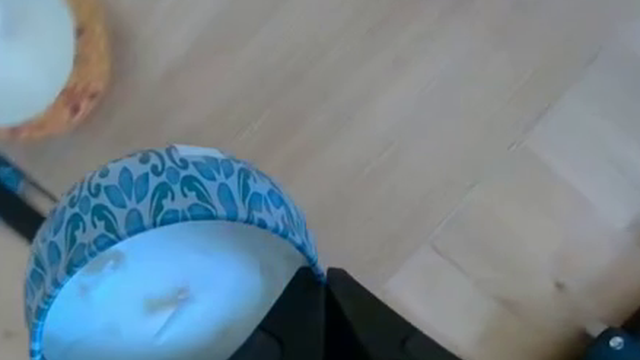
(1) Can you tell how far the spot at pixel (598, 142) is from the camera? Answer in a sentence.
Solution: From the viewpoint of this photo, the spot at pixel (598, 142) is 348 millimeters away.
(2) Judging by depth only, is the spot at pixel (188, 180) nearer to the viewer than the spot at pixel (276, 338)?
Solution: No
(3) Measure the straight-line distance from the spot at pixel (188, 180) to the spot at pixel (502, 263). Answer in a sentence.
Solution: The distance of the spot at pixel (188, 180) from the spot at pixel (502, 263) is about 311 millimeters.
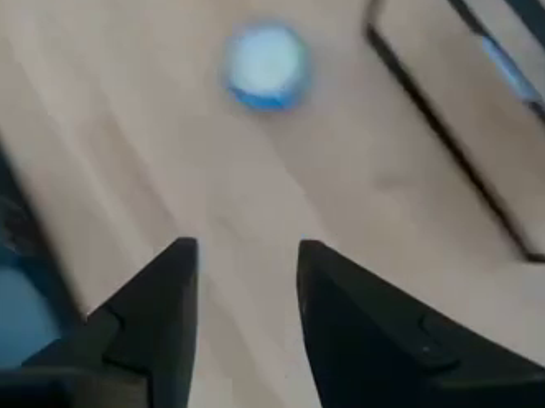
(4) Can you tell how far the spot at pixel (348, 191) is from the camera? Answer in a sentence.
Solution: From the viewpoint of this photo, the spot at pixel (348, 191) is 404 millimeters away.
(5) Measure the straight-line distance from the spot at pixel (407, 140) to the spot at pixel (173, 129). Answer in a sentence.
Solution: The distance of the spot at pixel (407, 140) from the spot at pixel (173, 129) is about 177 millimeters.
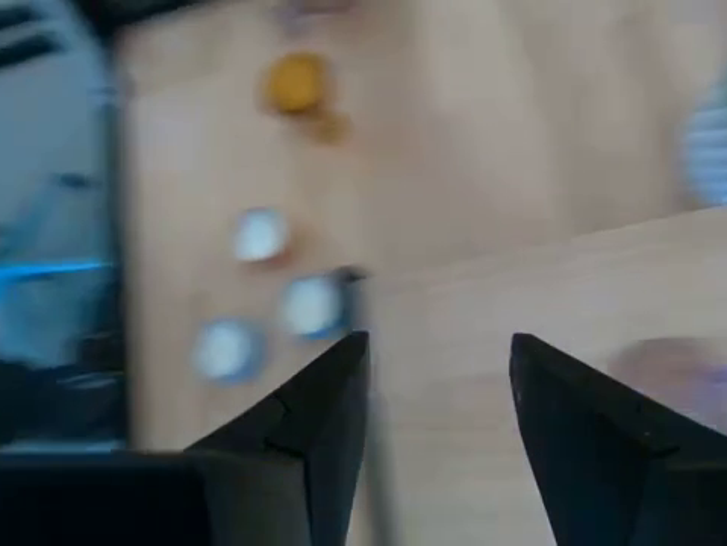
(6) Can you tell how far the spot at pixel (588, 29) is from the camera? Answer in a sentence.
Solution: From the viewpoint of this photo, the spot at pixel (588, 29) is 483 millimeters away.
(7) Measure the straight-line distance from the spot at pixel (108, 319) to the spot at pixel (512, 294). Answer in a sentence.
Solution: The distance of the spot at pixel (108, 319) from the spot at pixel (512, 294) is about 438 millimeters.
